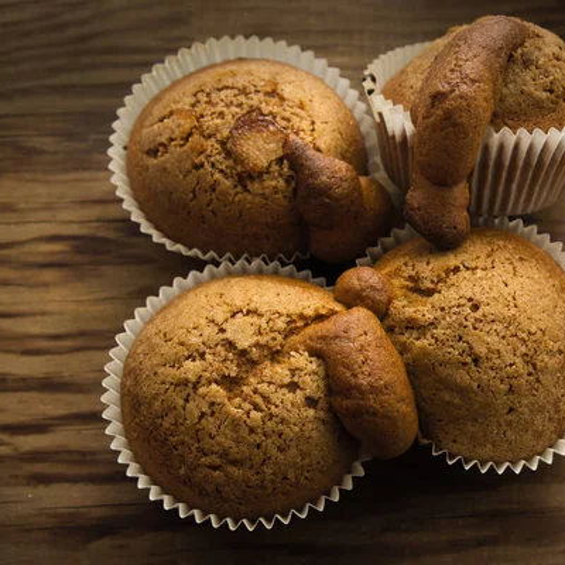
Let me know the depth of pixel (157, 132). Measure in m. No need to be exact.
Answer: The camera is 0.28 m from pixel (157, 132).
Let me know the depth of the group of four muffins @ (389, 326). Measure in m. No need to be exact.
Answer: The camera is 0.26 m from the group of four muffins @ (389, 326).
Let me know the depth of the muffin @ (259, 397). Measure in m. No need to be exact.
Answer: The camera is 0.25 m from the muffin @ (259, 397).
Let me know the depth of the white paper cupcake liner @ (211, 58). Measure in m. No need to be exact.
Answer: The camera is 0.32 m from the white paper cupcake liner @ (211, 58).
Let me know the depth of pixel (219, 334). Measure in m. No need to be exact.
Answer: The camera is 0.26 m from pixel (219, 334).
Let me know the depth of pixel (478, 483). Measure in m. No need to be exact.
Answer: The camera is 0.29 m from pixel (478, 483).
